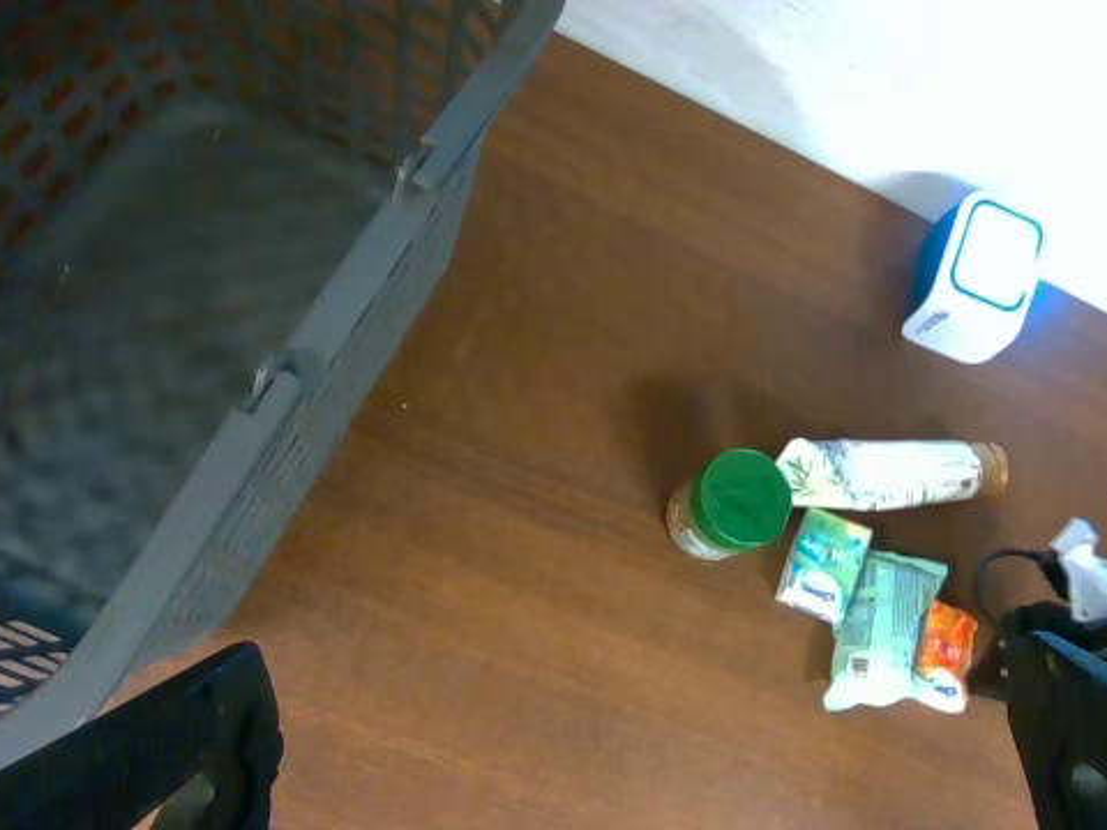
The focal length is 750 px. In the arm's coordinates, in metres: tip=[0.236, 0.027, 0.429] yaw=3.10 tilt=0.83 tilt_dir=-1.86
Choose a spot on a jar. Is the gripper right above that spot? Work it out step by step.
Jar: at (741, 501)
Going straight down, the gripper lands at: (468, 680)
Offset right in the image: about 0.165 m
Offset up in the image: about 0.116 m
Image right, in the arm's axes = (cos(yaw), sin(yaw)) = (cos(3.10), sin(3.10)) = (-0.999, 0.042)
Image up, in the arm's axes = (-sin(yaw), cos(yaw)) = (-0.042, -0.999)
Move = offset right * image right + offset up * image up = 0.165 * (-0.999, 0.042) + 0.116 * (-0.042, -0.999) = (-0.170, -0.109) m
New position = tip + move = (0.236, 0.027) + (-0.170, -0.109) = (0.066, -0.082) m
Length of the move = sqrt((-0.170)^2 + (-0.109)^2) = 0.202 m
Lined up (within 0.02 m)? 0.202 >= 0.02, so no
